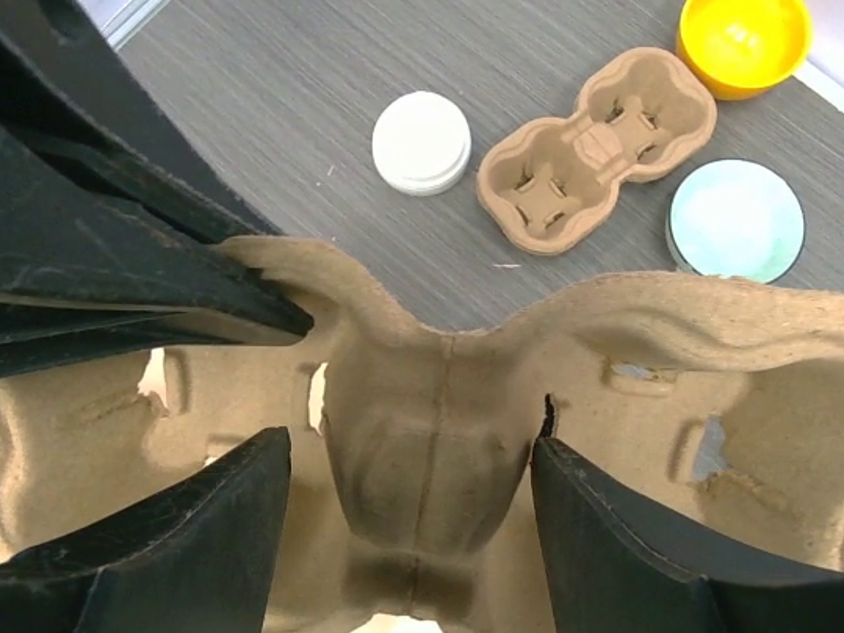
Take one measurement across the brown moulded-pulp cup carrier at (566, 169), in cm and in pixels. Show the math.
Actual size ≈ 21.4 cm
Opposite edges: (498, 223), (691, 74)
Apparent size = √((691 - 498)² + (223 - 74)²) = 244 px
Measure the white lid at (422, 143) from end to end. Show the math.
Actual size ≈ 9.1 cm
Opposite edges: (422, 91), (422, 195)
Apparent size = 195 - 91 = 104 px
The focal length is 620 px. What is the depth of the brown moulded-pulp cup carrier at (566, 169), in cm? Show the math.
Depth = focal length × actual size / apparent size = 620 × 21.4 / 244 = 54.4 cm
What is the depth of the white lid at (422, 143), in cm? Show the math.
Depth = focal length × actual size / apparent size = 620 × 9.1 / 104 = 54.2 cm
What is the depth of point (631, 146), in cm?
55.2
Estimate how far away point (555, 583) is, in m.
0.123
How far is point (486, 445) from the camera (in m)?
0.127
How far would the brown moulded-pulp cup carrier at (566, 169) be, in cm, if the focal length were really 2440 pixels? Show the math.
Depth = focal length × actual size / apparent size = 2440 × 21.4 / 244 = 214.0 cm
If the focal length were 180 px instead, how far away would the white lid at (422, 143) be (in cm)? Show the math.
Depth = focal length × actual size / apparent size = 180 × 9.1 / 104 = 15.8 cm
